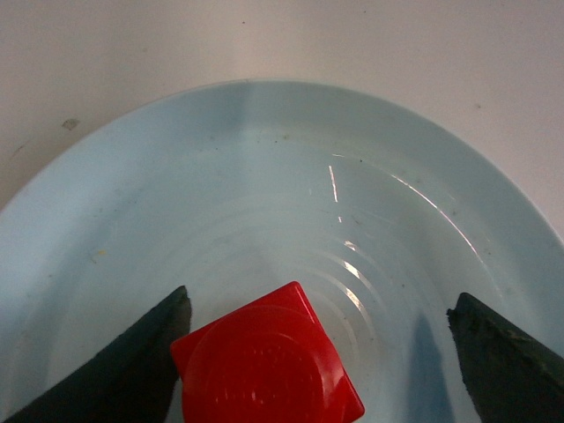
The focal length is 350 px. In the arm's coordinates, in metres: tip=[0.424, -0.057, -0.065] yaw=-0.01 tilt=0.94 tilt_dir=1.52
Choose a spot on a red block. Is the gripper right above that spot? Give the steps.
Red block: pixel (265, 357)
Spot straight below the gripper: (313, 306)
Error right in the image ~ -0.015 m
Error up in the image ~ -0.017 m
Image right, in the arm's axes = (cos(yaw), sin(yaw)) = (cos(-0.01), sin(-0.01)) = (1.000, -0.010)
Image up, in the arm's axes = (-sin(yaw), cos(yaw)) = (0.010, 1.000)
Move = error right * image right + error up * image up = -0.015 * (1.000, -0.010) + (-0.017) * (0.010, 1.000) = (-0.015, -0.017) m
Goal = tip + move = (0.424, -0.057) + (-0.015, -0.017) = (0.409, -0.074) m
Length of the move = sqrt((-0.015)**2 + (-0.017)**2) = 0.023 m
Lined up (within 0.02 m)? 0.023 >= 0.02, so no
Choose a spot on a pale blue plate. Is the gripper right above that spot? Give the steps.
Pale blue plate: pixel (177, 176)
Spot straight below the gripper: (313, 306)
Error right in the image ~ -0.049 m
Error up in the image ~ 0.045 m
Image right, in the arm's axes = (cos(yaw), sin(yaw)) = (cos(-0.01), sin(-0.01)) = (1.000, -0.010)
Image up, in the arm's axes = (-sin(yaw), cos(yaw)) = (0.010, 1.000)
Move = error right * image right + error up * image up = -0.049 * (1.000, -0.010) + 0.045 * (0.010, 1.000) = (-0.049, 0.045) m
Goal = tip + move = (0.424, -0.057) + (-0.049, 0.045) = (0.375, -0.012) m
Length of the move = sqrt((-0.049)**2 + 0.045**2) = 0.067 m
Lined up (within 0.02 m)? 0.067 >= 0.02, so no
